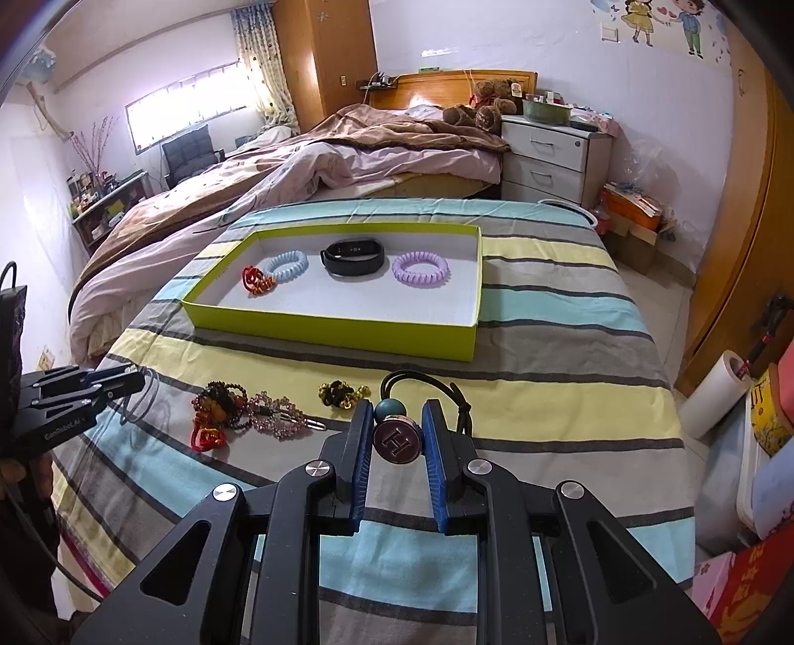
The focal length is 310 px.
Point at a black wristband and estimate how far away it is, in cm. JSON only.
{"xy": [354, 263], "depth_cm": 28.8}
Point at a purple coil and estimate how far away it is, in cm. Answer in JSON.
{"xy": [406, 276], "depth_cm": 27.8}
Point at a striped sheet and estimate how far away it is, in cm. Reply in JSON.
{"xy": [566, 388], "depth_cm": 18.3}
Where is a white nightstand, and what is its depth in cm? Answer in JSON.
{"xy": [563, 162], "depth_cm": 92.1}
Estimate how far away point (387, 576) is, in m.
0.116
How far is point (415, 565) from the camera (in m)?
0.119
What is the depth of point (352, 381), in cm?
21.1
